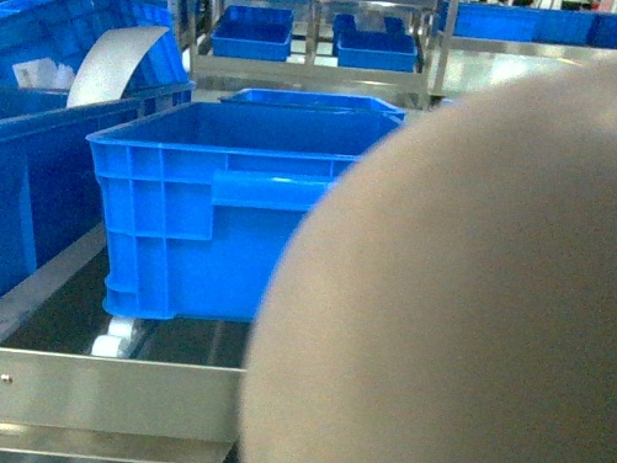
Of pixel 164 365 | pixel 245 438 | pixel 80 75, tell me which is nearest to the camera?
pixel 245 438

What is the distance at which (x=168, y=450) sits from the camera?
0.373 metres

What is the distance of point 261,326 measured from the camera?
8.1cm

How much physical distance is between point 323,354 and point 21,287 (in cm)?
46.0

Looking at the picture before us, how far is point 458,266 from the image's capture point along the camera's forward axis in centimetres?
5.6

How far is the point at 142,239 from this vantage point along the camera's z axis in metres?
0.415

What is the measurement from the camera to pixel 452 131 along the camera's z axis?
0.219 ft

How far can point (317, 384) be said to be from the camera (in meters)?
0.063

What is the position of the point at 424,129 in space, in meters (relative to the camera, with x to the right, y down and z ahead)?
(0.016, -0.014, 0.071)

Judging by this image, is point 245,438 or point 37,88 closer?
point 245,438

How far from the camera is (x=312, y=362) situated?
0.210 feet

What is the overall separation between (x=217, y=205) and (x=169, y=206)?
39 millimetres

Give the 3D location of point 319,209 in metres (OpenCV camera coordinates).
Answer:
(0.002, -0.003, 0.081)

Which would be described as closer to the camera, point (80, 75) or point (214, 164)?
point (214, 164)

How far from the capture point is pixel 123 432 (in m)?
0.380

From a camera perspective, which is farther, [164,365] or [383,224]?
[164,365]

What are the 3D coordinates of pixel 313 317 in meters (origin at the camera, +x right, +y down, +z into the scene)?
(0.001, 0.011, 0.066)

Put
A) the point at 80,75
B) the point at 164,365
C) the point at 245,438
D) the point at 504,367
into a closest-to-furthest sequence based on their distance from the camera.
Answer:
1. the point at 504,367
2. the point at 245,438
3. the point at 164,365
4. the point at 80,75

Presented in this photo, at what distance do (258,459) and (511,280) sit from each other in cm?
4.5

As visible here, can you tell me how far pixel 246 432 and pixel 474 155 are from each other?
5.5 cm

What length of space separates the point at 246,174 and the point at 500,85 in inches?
12.80

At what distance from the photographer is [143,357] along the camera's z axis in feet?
1.489

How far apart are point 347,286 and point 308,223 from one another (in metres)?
0.021
